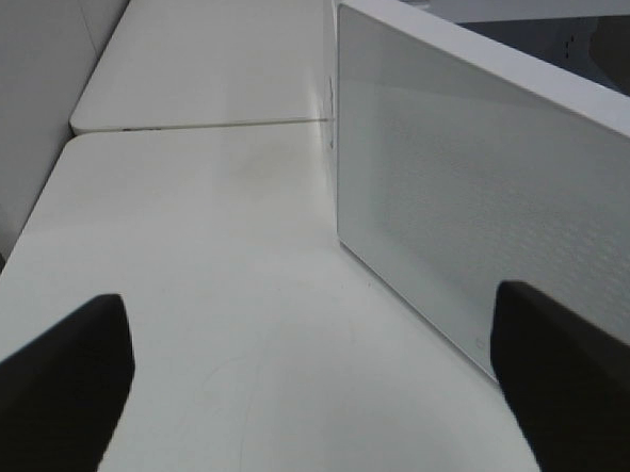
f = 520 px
The door located at (x=485, y=197) has a depth from the camera of 33.9 centimeters.
From the lens, the spot at (x=623, y=280) is about 28.4 centimeters away.
Checking the spot at (x=120, y=37) against the spot at (x=392, y=406), the one with less depth is the spot at (x=392, y=406).
